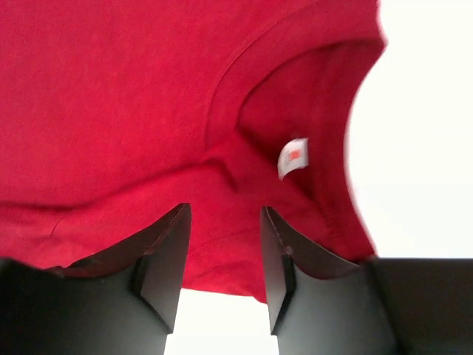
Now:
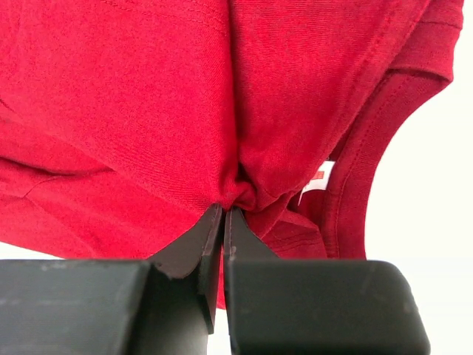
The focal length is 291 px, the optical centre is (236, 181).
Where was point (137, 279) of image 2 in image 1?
on the gripper
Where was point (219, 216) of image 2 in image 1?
on the gripper
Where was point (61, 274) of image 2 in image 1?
on the gripper
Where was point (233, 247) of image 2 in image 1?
on the gripper
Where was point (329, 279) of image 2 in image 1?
on the gripper
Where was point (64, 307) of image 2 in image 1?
on the gripper
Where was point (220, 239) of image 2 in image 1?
on the gripper
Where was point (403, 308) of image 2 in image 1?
on the gripper
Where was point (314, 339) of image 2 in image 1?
on the gripper
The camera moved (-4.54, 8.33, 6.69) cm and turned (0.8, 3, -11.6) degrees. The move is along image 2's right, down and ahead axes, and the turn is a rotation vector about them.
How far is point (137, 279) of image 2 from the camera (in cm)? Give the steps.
Match in image 1: it moves with the camera, so can't triangulate
Estimated depth ≈ 3.3 cm
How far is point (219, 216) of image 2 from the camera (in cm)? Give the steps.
Match in image 1: it moves with the camera, so can't triangulate
Estimated depth ≈ 12.3 cm
